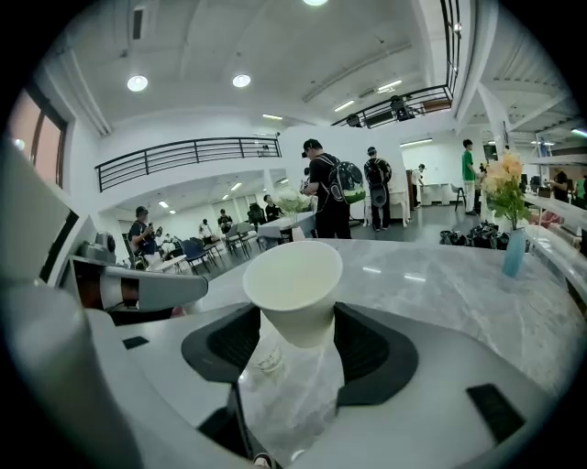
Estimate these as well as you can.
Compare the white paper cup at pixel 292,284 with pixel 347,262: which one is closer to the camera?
The white paper cup at pixel 292,284.

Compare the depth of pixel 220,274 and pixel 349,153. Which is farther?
Pixel 349,153.

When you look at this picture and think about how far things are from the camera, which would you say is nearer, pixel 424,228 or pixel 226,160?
Pixel 424,228.

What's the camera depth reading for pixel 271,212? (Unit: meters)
3.54 m.

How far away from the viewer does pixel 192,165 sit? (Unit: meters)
3.13 m.

